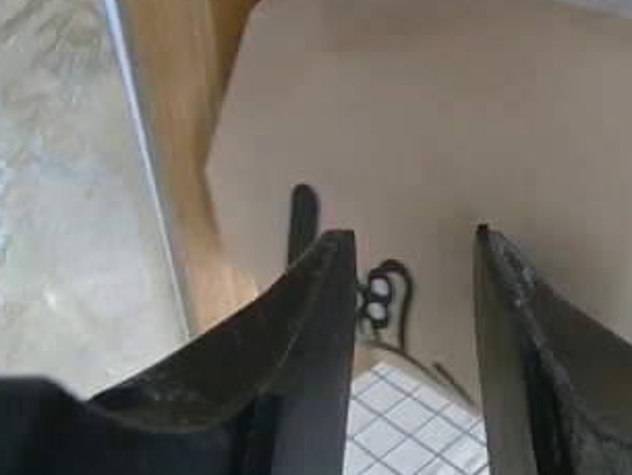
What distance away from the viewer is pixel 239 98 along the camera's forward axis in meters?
0.197

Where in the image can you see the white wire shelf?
(411,471)

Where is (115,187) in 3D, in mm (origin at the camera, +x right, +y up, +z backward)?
(-51, 13, -219)

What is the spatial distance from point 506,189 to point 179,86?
9.7 cm

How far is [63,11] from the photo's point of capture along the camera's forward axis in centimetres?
19.3

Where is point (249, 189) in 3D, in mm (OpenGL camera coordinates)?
(-15, 12, -197)

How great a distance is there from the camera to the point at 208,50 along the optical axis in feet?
0.669

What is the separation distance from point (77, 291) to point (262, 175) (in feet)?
0.213

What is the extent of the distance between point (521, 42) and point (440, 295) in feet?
0.166

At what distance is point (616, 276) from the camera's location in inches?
5.13

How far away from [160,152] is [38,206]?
0.032 meters

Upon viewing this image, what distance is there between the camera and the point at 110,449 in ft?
0.145

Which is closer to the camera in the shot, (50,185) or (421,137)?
(421,137)

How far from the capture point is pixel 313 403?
92 mm

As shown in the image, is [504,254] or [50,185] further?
[50,185]

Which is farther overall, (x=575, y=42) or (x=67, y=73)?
(x=67, y=73)

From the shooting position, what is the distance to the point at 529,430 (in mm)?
74

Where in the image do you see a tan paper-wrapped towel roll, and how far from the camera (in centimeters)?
(508,166), 14.3 centimeters

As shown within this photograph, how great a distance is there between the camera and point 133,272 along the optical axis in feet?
0.760
